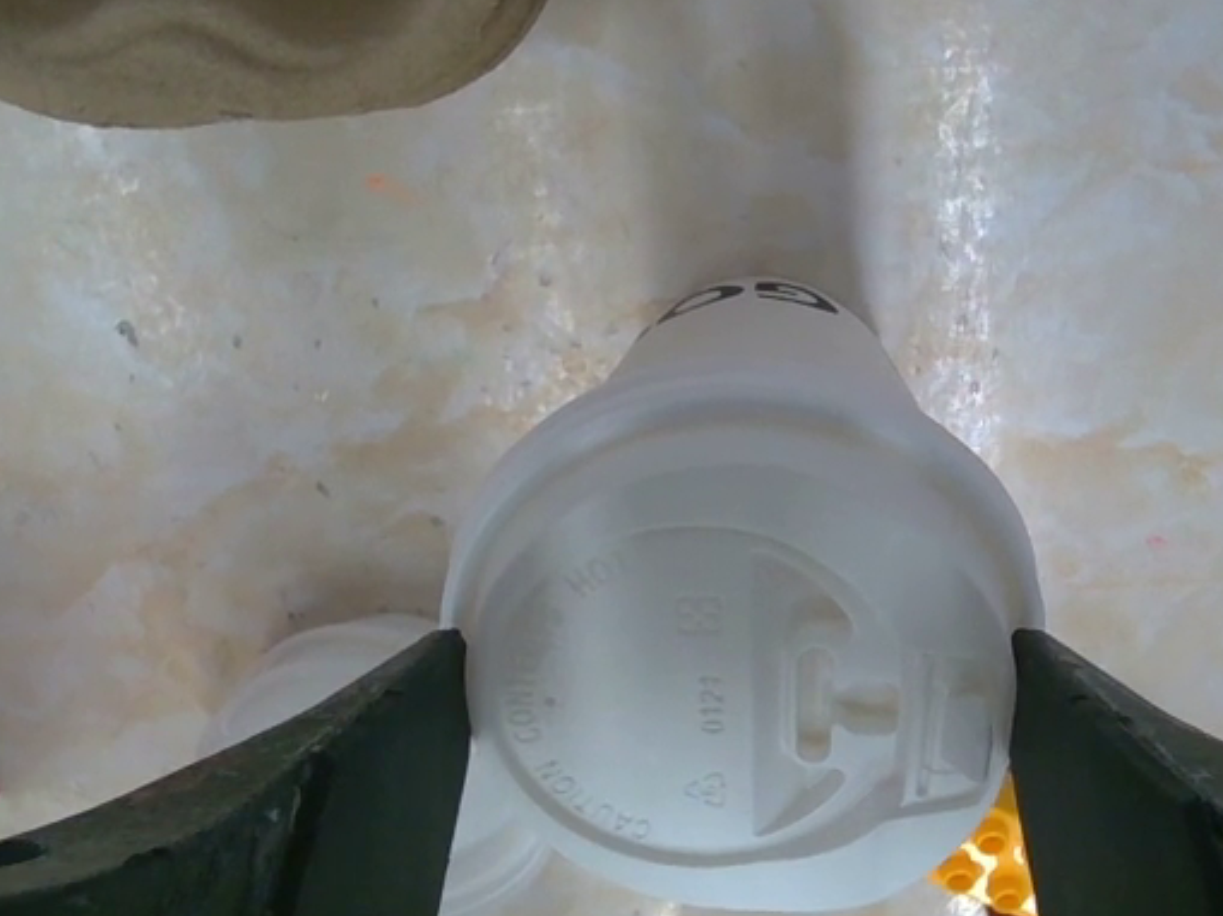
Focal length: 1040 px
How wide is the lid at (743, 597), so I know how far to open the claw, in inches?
2.9 inches.
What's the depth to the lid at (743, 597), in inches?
5.3 inches.
